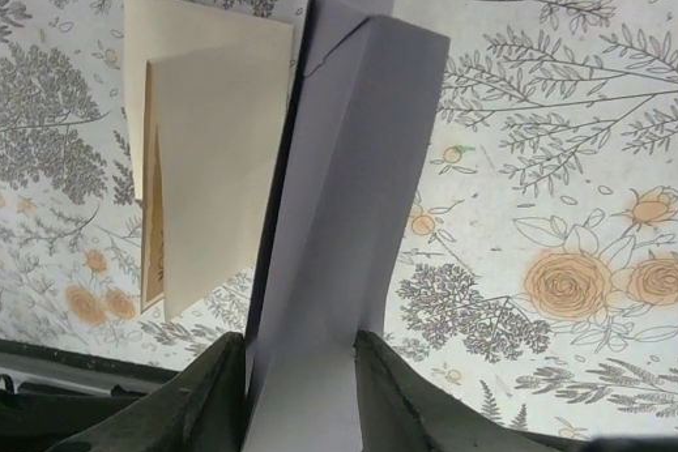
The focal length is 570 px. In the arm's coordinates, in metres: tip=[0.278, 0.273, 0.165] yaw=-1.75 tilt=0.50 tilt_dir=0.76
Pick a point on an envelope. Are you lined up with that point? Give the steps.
Envelope: pixel (207, 54)
Spot straight below the gripper: (300, 345)
Gap right in the image ≈ -0.080 m
Gap up in the image ≈ 0.050 m
Image right, in the arm's axes = (cos(yaw), sin(yaw)) = (cos(-1.75), sin(-1.75)) = (-0.178, -0.984)
Image up, in the arm's axes = (-sin(yaw), cos(yaw)) = (0.984, -0.178)
Move = gap right × image right + gap up × image up = -0.080 × (-0.178, -0.984) + 0.050 × (0.984, -0.178) = (0.063, 0.070) m
Target = tip + move = (0.278, 0.273) + (0.063, 0.070) = (0.341, 0.343) m
Distance to move = √(0.063² + 0.070²) = 0.094 m
Lined up (within 0.02 m)? 0.094 ≥ 0.02, so no
